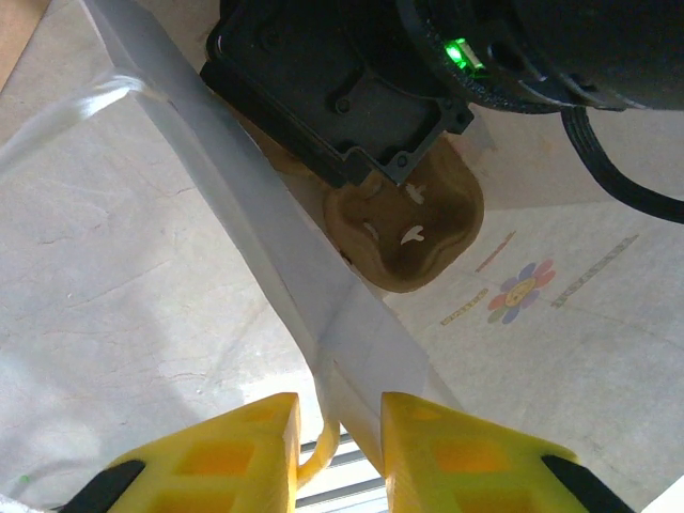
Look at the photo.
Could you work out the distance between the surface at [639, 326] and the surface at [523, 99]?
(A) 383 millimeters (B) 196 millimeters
(A) 383 millimeters
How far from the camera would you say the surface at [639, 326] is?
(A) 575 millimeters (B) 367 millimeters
(B) 367 millimeters
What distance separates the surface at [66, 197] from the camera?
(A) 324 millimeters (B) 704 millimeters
(A) 324 millimeters
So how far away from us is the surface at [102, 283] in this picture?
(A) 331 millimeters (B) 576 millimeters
(A) 331 millimeters
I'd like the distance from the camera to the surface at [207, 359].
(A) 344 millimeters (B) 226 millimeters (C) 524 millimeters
(A) 344 millimeters
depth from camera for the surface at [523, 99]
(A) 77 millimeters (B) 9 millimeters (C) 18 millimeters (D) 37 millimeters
(A) 77 millimeters
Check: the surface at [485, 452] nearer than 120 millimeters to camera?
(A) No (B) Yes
(B) Yes
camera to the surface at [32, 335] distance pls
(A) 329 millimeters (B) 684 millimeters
(A) 329 millimeters
